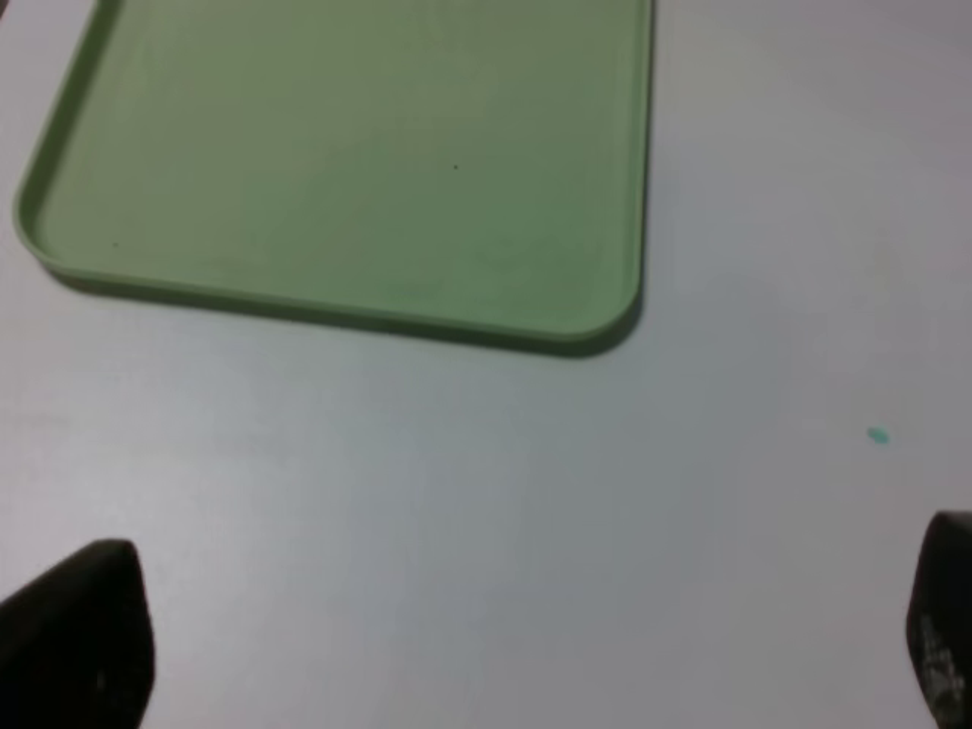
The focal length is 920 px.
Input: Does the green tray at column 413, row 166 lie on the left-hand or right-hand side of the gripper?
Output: left
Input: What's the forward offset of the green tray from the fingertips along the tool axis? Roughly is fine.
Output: 29 centimetres
